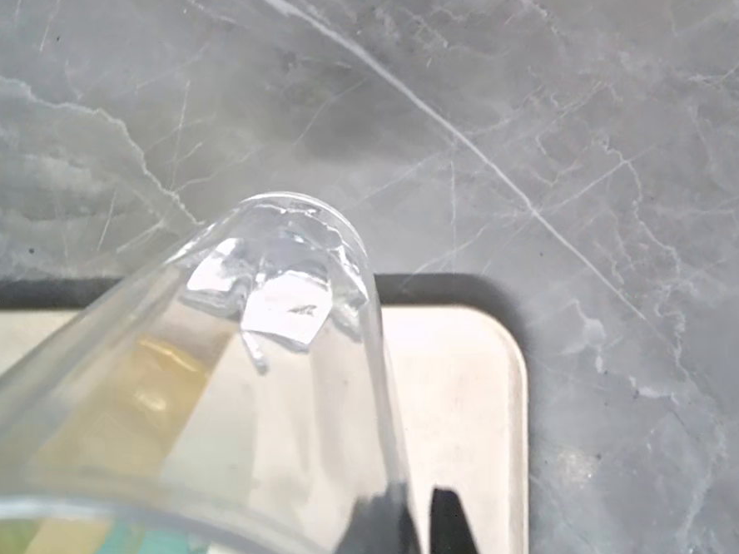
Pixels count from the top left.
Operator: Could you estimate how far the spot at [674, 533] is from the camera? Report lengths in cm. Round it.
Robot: Roughly 30 cm.
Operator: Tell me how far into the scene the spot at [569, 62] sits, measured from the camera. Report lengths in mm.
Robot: Roughly 251 mm.
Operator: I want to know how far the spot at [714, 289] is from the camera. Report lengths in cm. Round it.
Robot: About 27 cm from the camera.
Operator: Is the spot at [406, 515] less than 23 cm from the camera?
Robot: Yes.
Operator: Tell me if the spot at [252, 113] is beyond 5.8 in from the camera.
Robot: Yes.
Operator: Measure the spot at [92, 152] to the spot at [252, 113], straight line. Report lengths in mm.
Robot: Looks like 86 mm.
